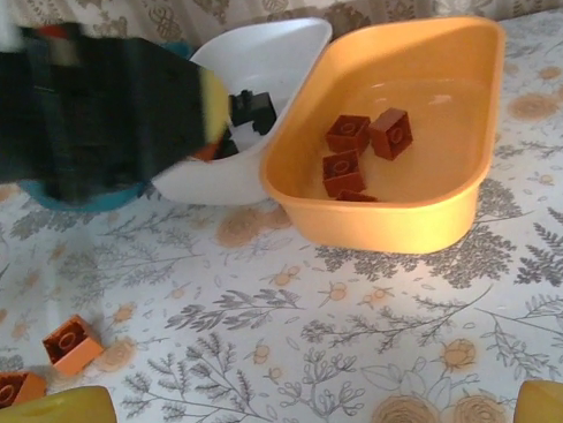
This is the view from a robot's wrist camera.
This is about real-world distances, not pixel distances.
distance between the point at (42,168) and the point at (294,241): 8.5 in.
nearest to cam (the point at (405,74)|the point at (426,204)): The point at (426,204).
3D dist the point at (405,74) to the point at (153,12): 12.7 in.
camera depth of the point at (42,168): 7.3 in.
